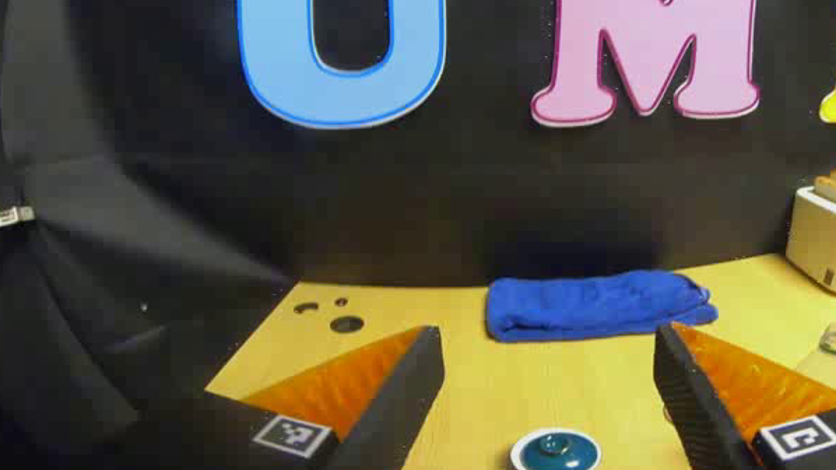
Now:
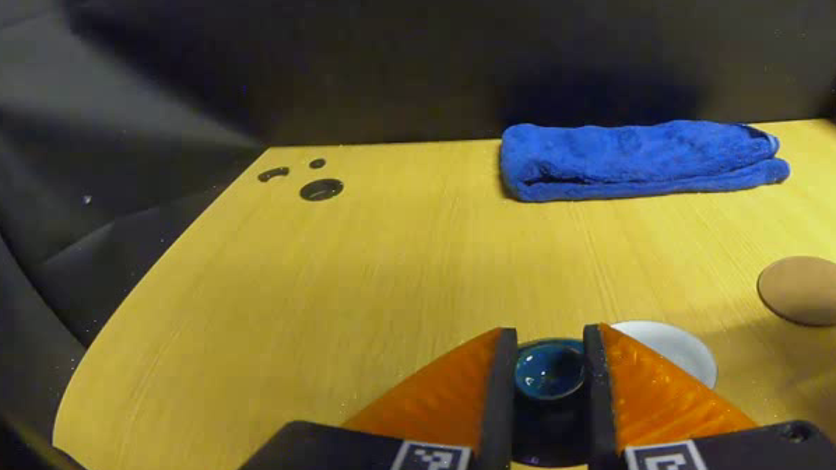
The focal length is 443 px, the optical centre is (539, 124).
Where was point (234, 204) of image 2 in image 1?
[276, 331]
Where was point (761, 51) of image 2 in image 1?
[703, 209]
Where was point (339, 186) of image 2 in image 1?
[360, 322]
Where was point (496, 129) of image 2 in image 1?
[485, 279]
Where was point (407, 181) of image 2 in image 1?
[413, 322]
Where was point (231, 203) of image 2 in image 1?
[273, 329]
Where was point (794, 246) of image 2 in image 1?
hidden
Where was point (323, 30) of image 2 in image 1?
[343, 206]
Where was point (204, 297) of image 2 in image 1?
hidden
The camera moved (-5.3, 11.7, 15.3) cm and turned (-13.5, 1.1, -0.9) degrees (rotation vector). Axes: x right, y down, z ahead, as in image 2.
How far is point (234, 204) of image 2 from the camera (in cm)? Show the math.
In image 1: (276, 331)
Lens distortion: too large to triangulate
Depth by eye ≈ 43.7 cm
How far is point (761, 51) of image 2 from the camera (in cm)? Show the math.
In image 1: (703, 209)
Lens distortion: too large to triangulate
Depth by eye ≈ 56.1 cm
